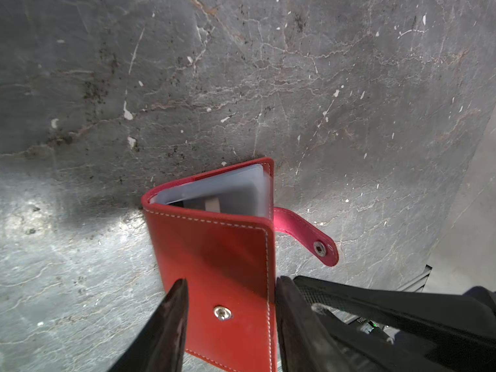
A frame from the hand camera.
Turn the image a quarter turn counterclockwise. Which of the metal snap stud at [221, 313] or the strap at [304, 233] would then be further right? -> the metal snap stud
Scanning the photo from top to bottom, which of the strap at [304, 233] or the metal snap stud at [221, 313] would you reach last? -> the metal snap stud
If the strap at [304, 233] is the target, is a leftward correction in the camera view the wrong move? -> yes
